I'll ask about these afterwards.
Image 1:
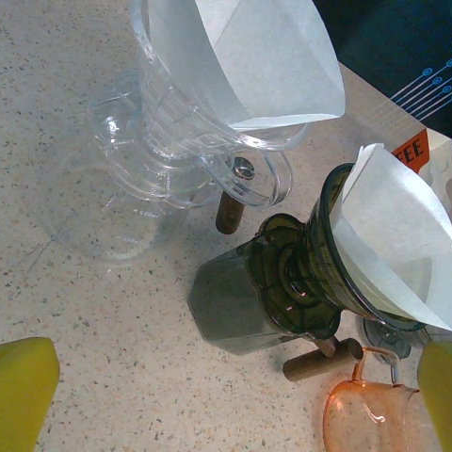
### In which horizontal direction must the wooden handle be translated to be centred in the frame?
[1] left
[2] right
1

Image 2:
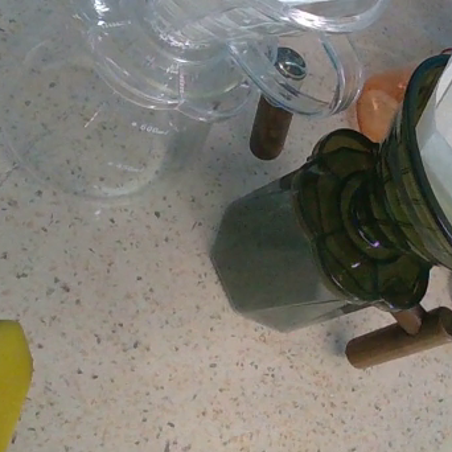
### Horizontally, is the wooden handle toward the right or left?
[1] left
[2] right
2

